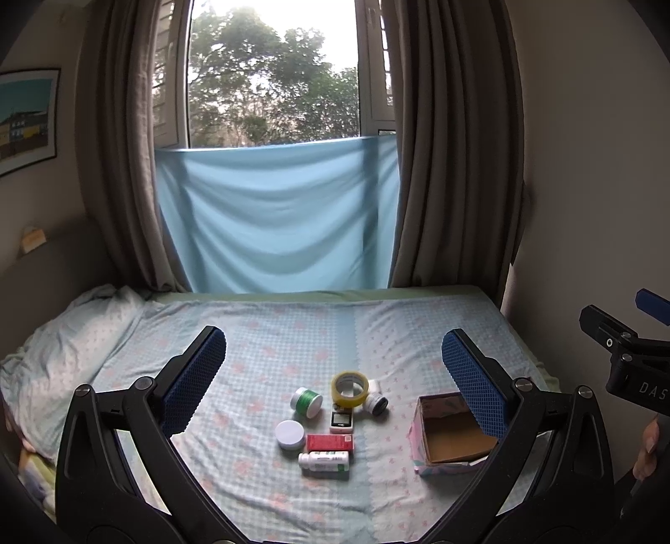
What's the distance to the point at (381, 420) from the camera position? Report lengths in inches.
Approximately 21.6 in.
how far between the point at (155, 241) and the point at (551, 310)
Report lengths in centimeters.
Roughly 169.5 cm in a straight line.
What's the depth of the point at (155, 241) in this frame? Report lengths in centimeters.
Looks like 97.3 cm.
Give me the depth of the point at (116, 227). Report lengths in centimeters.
93.3 cm.
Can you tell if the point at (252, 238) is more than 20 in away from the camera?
Yes
